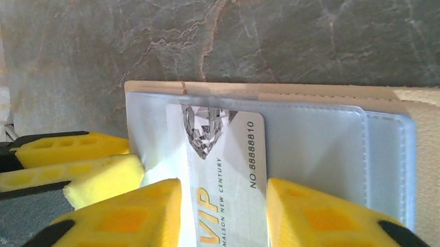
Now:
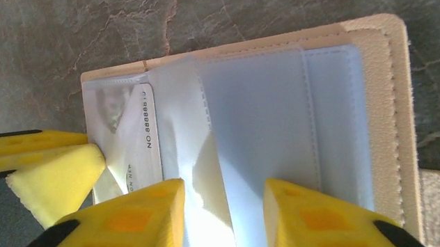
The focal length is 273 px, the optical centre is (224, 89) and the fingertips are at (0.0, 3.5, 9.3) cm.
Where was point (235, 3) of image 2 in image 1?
[270, 48]
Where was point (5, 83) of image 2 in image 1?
[62, 88]
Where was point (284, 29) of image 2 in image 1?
[319, 81]
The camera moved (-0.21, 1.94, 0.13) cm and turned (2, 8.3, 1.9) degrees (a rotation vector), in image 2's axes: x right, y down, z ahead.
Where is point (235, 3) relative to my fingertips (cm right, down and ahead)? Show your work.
Same point in image 1: (270, 48)
Lens distortion: small
With the camera's turn undone = (270, 48) rotated by (-2, -8.3, -1.9) degrees = (229, 57)
Shift in y = 57 − 3 = 54 px
Pixels from centre = 57 − 89 = -32 px
Depth = (focal length × move down − pixels from centre × move ahead) / shift = (273 × 1.94 − (-32) × 0.13) / 54 = (529.62 − (-4.16)) / 54 = 533.78 / 54 = 9.9 cm
Right of the camera = (x − centre x) × depth / focal length = (235 − 224) × 9.9 / 273 = 0.4 cm
Down from the camera = (y − centre y) × depth / focal length = (3 − 89) × 9.9 / 273 = -3.1 cm
From the fingertips = (right, down, depth) − fingertips = (0.4, -3.1, 9.9) − (0.0, 3.5, 9.3) = (0.4, -6.6, 0.6) cm
Would the fingertips close on that exact spot? no
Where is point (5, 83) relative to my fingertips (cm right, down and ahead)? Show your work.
Same point in image 1: (62, 88)
Lens distortion: small
With the camera's turn undone = (62, 88) rotated by (-2, -8.3, -1.9) degrees = (3, 105)
Shift in y = 105 − 83 = 22 px
Pixels from centre = 105 − 89 = 16 px
Depth = (focal length × move down − pixels from centre × move ahead) / shift = (273 × 1.94 − 16 × 0.13) / 22 = (529.62 − 2.08) / 22 = 527.54 / 22 = 24.0 cm
Right of the camera ≈ -19.5 cm
Down from the camera ≈ -0.6 cm
From the fingertips = (right, down, depth) − fingertips = (-19.5, -0.6, 24.0) − (0.0, 3.5, 9.3) = (-19.5, -4.1, 14.7) cm
Would the fingertips close on that exact spot? no
